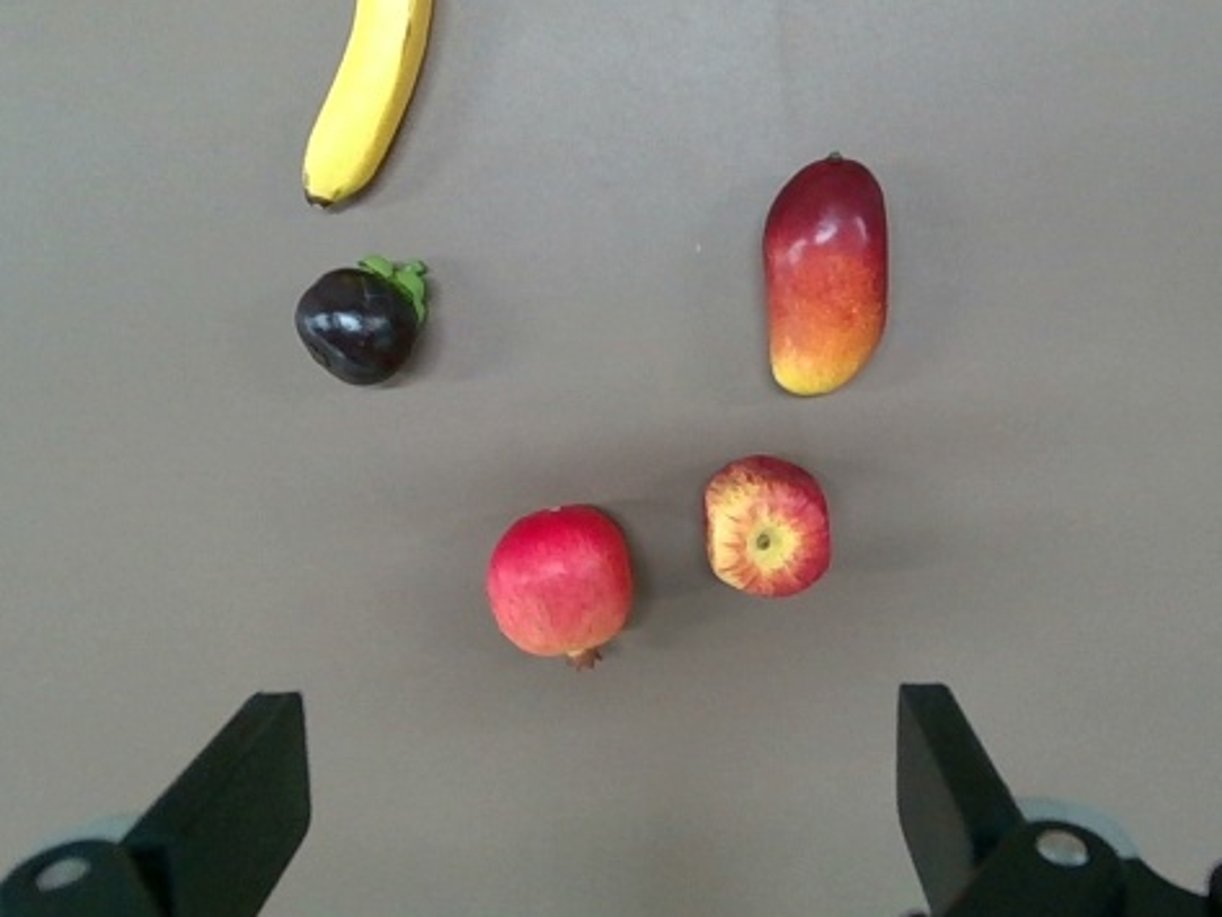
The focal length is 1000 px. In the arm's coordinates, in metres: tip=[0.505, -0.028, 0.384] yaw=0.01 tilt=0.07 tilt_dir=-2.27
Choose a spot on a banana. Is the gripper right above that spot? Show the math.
Banana: pixel (368, 11)
Spot straight below the gripper: (685, 345)
Error right in the picture ≈ -0.153 m
Error up in the picture ≈ 0.176 m
Picture right, in the arm's axes = (cos(yaw), sin(yaw)) = (cos(0.01), sin(0.01)) = (1.000, 0.010)
Picture up, in the arm's axes = (-sin(yaw), cos(yaw)) = (-0.010, 1.000)
Move = error right × picture right + error up × picture up = -0.153 × (1.000, 0.010) + 0.176 × (-0.010, 1.000) = (-0.155, 0.174) m
Target = tip + move = (0.505, -0.028) + (-0.155, 0.174) = (0.350, 0.146) m
Distance to move = √((-0.155)² + 0.174²) = 0.233 m
Lined up (within 0.02 m)? 0.233 ≥ 0.02, so no
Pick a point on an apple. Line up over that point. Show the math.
Apple: pixel (768, 528)
Spot straight below the gripper: (685, 345)
Error right in the picture ≈ 0.042 m
Error up in the picture ≈ -0.082 m
Picture right, in the arm's axes = (cos(yaw), sin(yaw)) = (cos(0.01), sin(0.01)) = (1.000, 0.010)
Picture up, in the arm's axes = (-sin(yaw), cos(yaw)) = (-0.010, 1.000)
Move = error right × picture right + error up × picture up = 0.042 × (1.000, 0.010) + (-0.082) × (-0.010, 1.000) = (0.043, -0.082) m
Target = tip + move = (0.505, -0.028) + (0.043, -0.082) = (0.548, -0.110) m
Distance to move = √(0.043² + (-0.082)²) = 0.093 m
Lined up already (within 0.02 m)? 0.093 ≥ 0.02, so no
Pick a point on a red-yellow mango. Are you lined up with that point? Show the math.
Red-yellow mango: pixel (825, 277)
Spot straight below the gripper: (685, 345)
Error right in the picture ≈ 0.070 m
Error up in the picture ≈ 0.040 m
Picture right, in the arm's axes = (cos(yaw), sin(yaw)) = (cos(0.01), sin(0.01)) = (1.000, 0.010)
Picture up, in the arm's axes = (-sin(yaw), cos(yaw)) = (-0.010, 1.000)
Move = error right × picture right + error up × picture up = 0.070 × (1.000, 0.010) + 0.040 × (-0.010, 1.000) = (0.070, 0.041) m
Target = tip + move = (0.505, -0.028) + (0.070, 0.041) = (0.575, 0.013) m
Distance to move = √(0.070² + 0.041²) = 0.081 m
Lined up (within 0.02 m)? 0.081 ≥ 0.02, so no
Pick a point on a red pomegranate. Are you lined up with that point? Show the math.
Red pomegranate: pixel (564, 582)
Spot straight below the gripper: (685, 345)
Error right in the picture ≈ -0.060 m
Error up in the picture ≈ -0.110 m
Picture right, in the arm's axes = (cos(yaw), sin(yaw)) = (cos(0.01), sin(0.01)) = (1.000, 0.010)
Picture up, in the arm's axes = (-sin(yaw), cos(yaw)) = (-0.010, 1.000)
Move = error right × picture right + error up × picture up = -0.060 × (1.000, 0.010) + (-0.110) × (-0.010, 1.000) = (-0.059, -0.111) m
Target = tip + move = (0.505, -0.028) + (-0.059, -0.111) = (0.446, -0.139) m
Distance to move = √((-0.059)² + (-0.111)²) = 0.126 m
Lined up (within 0.02 m)? 0.126 ≥ 0.02, so no
